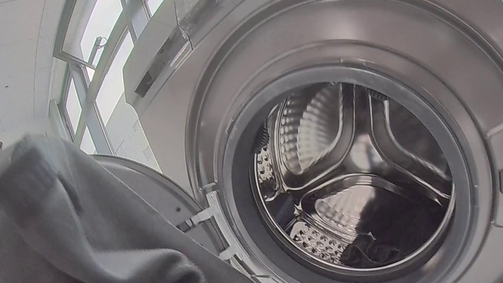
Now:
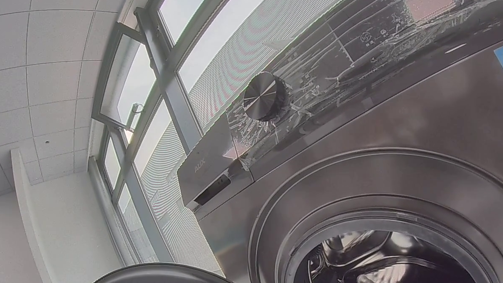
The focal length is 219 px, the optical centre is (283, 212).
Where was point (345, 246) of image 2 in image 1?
[303, 166]
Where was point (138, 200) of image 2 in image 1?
[99, 143]
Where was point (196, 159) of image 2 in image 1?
[142, 46]
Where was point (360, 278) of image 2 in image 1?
[318, 204]
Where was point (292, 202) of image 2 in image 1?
[230, 67]
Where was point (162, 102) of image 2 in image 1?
[127, 34]
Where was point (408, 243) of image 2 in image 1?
[370, 161]
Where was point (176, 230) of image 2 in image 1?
hidden
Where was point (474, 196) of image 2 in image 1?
[434, 37]
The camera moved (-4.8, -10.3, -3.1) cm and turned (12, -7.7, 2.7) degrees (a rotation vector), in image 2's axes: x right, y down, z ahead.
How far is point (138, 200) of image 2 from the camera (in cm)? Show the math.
Same point in image 1: (99, 143)
Lens distortion: too large to triangulate
Depth ≈ 242.5 cm
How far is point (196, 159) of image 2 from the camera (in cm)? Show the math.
Same point in image 1: (142, 46)
Lens distortion: too large to triangulate
Depth ≈ 37.5 cm
